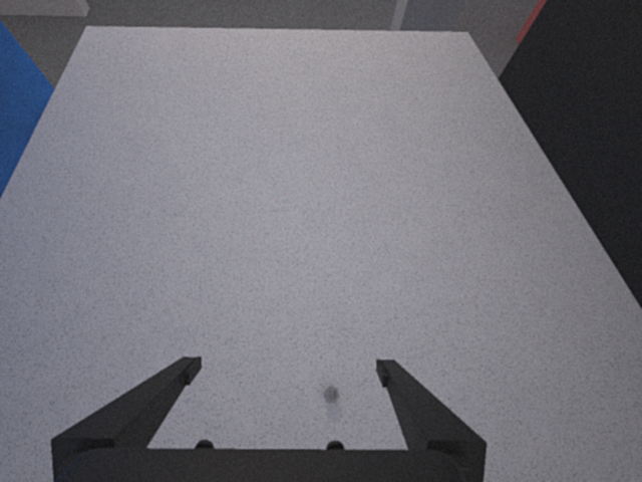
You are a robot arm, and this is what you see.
- Is the point at column 304, row 434 nearer to the point the photo was taken from than the point at column 535, row 318?
[A] Yes
[B] No
- [A]
- Which object, the point at column 518, row 105 or the nut at column 336, row 395, has more distance to the camera?
[A] the point at column 518, row 105
[B] the nut at column 336, row 395
- [A]
- What's the straight distance from the point at column 117, row 104 over to the nut at column 336, row 395?
[A] 50 cm
[B] 77 cm
- [A]
- distance camera the point at column 214, row 297
[A] 56 cm
[B] 17 cm
[C] 102 cm
[D] 31 cm
- [D]
- Is the point at column 117, row 104 more than 80 cm from where the picture was taken?
[A] Yes
[B] No
- [B]
